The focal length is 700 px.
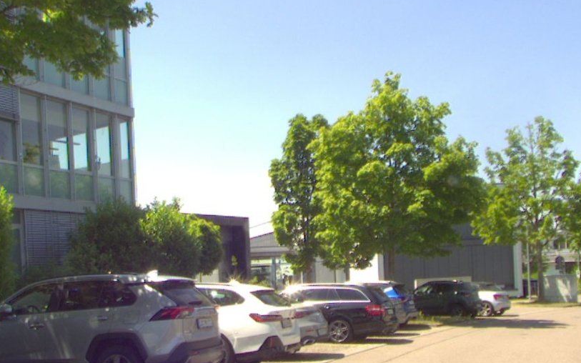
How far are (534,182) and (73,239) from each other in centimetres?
2646

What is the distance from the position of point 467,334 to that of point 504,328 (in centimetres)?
275

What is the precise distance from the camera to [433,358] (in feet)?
48.5

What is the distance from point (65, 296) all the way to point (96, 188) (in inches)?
605

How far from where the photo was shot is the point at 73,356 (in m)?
9.05

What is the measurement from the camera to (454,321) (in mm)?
25935

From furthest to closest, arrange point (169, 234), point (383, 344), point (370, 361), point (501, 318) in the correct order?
point (501, 318), point (169, 234), point (383, 344), point (370, 361)

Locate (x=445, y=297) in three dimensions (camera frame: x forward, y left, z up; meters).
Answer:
(28.65, -6.07, -4.47)

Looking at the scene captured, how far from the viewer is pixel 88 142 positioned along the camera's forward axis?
27.7 m

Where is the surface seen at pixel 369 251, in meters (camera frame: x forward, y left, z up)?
(28.10, -3.01, -2.64)

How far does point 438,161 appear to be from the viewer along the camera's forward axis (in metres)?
25.1

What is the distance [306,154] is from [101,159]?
29.6ft

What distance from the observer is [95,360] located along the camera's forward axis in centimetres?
904

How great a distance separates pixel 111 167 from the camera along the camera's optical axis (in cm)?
2722

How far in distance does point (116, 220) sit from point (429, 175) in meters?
10.4

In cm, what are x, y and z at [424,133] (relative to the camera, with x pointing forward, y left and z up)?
(2555, -450, 148)

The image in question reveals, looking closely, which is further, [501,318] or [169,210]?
[501,318]

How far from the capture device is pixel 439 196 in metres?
25.5

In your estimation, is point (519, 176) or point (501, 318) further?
point (519, 176)

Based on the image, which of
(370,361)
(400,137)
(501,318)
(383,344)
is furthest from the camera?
(501,318)

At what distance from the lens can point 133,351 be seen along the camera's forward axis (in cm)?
890

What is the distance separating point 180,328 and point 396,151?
17213mm

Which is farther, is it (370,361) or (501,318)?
(501,318)
